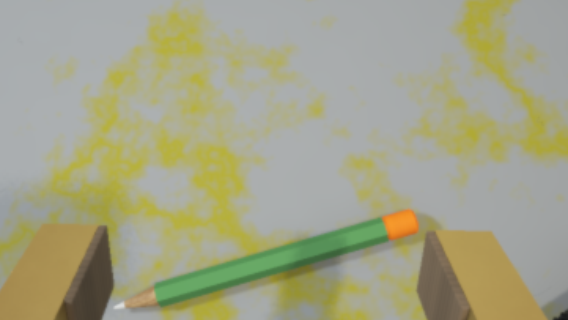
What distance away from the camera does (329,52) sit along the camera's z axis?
10.26 inches

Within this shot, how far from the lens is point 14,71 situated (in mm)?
265

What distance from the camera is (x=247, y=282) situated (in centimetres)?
24.2

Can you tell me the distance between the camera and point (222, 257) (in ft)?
0.801

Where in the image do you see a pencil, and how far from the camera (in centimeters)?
(276, 260), 23.4 centimeters

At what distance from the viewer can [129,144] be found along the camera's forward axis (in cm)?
25.6

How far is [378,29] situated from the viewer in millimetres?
262

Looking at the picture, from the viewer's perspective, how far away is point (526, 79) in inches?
10.02

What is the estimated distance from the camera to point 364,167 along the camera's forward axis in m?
0.250
